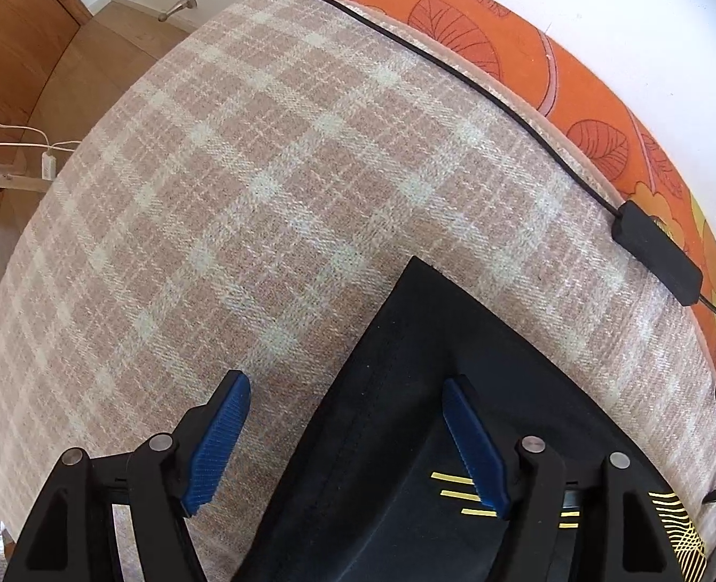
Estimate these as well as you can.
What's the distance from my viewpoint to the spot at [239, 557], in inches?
Somewhere near 4.2 in.

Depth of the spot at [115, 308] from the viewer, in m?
The depth is 0.121 m.

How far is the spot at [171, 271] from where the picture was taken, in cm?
It's roughly 12.3 cm from the lens.

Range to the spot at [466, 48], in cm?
Roughly 14.6 cm.

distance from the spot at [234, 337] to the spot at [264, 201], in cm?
Best guess: 5.5 cm.

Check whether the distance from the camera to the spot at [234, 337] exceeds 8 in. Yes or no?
no

